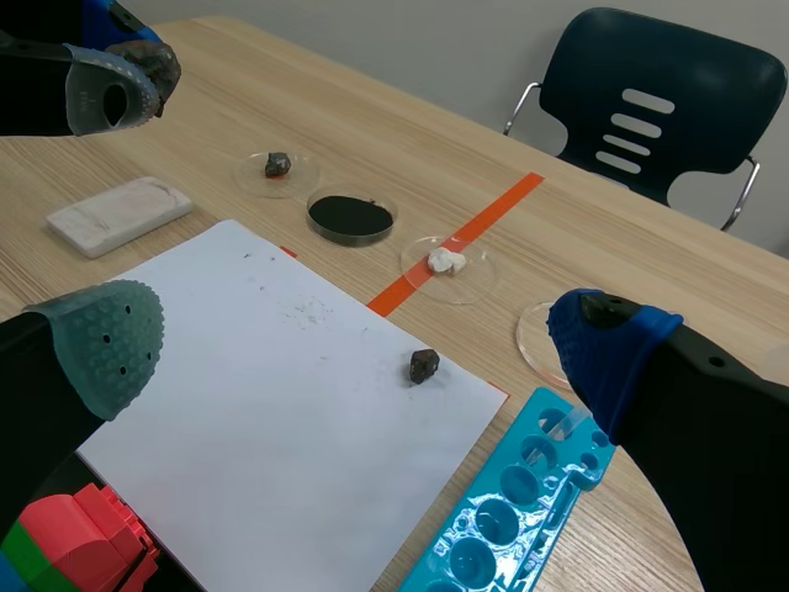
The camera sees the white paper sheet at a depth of 309 mm.
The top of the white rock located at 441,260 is 16 mm above the table.
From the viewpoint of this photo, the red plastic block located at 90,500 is 232 mm away.
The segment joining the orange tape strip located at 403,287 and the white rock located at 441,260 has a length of 45 mm.
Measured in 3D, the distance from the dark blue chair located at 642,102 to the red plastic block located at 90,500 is 1200 mm.
